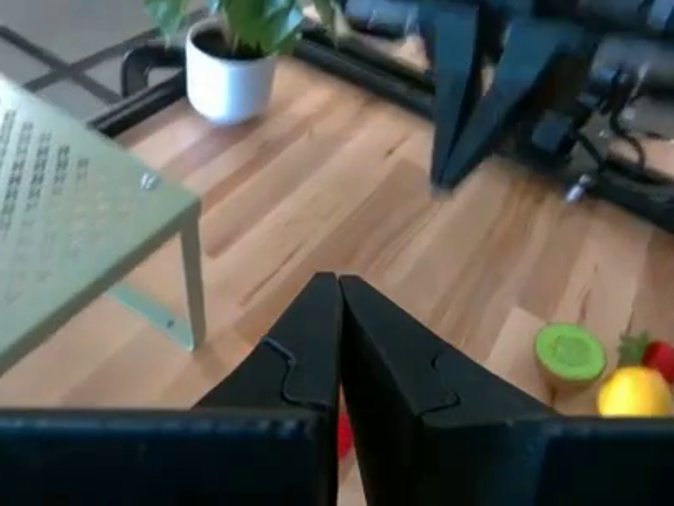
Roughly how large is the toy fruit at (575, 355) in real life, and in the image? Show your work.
True size ≈ 4.9 cm
Opposite edges: (537, 359), (605, 353)
Size in the image = √((605 − 537)² + (359 − 353)²) = 68 px
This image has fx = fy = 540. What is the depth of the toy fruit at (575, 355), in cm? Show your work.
Depth = focal length × true size ÷ size in the image = 540 × 4.9 ÷ 68 = 38.9 cm
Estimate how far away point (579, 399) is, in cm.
39.5
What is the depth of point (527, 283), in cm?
47.2
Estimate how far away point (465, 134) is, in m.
0.23
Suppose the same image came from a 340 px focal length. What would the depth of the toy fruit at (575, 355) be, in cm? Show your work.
Depth = focal length × true size ÷ size in the image = 340 × 4.9 ÷ 68 = 24.5 cm
